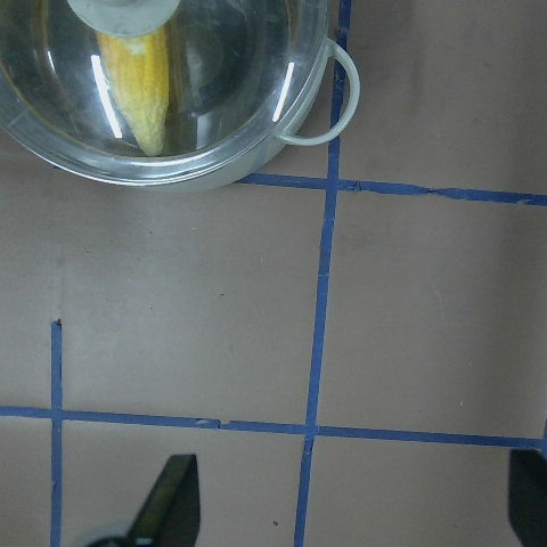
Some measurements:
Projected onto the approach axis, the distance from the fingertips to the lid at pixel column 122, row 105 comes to 234 mm.
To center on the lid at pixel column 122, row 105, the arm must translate left.
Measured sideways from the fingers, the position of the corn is 136 mm to the left.
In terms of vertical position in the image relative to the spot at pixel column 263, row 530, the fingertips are further up.
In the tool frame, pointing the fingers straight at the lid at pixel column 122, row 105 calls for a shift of 149 mm to the left and 156 mm up.
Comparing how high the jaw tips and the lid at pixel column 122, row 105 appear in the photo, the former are lower.
